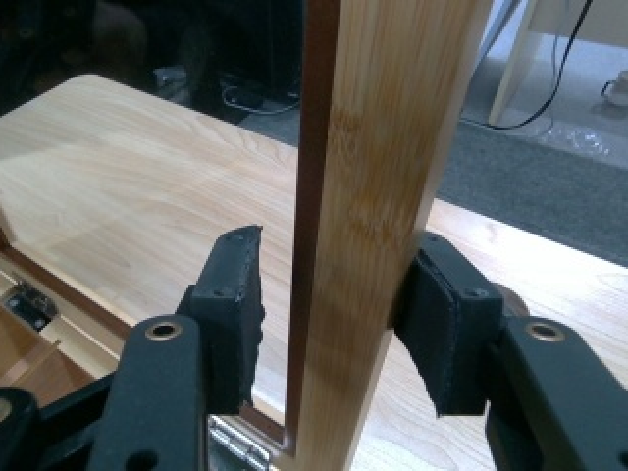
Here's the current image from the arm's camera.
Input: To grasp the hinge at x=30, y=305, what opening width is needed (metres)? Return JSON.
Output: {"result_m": 0.016}
